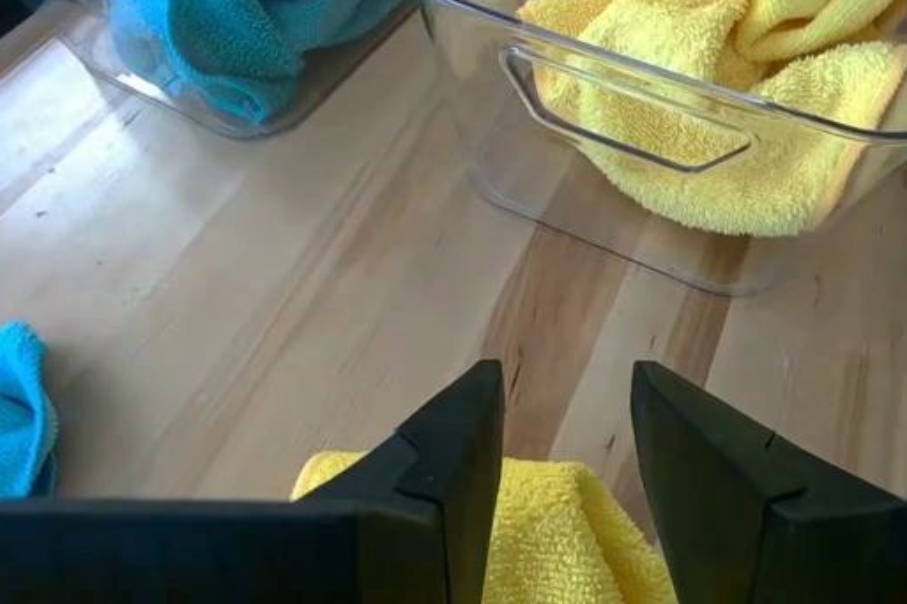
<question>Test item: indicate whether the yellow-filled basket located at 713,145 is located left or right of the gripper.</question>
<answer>right</answer>
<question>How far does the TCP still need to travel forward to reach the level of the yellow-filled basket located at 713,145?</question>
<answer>approximately 75 millimeters</answer>
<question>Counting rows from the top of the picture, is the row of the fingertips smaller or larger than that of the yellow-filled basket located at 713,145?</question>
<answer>larger</answer>
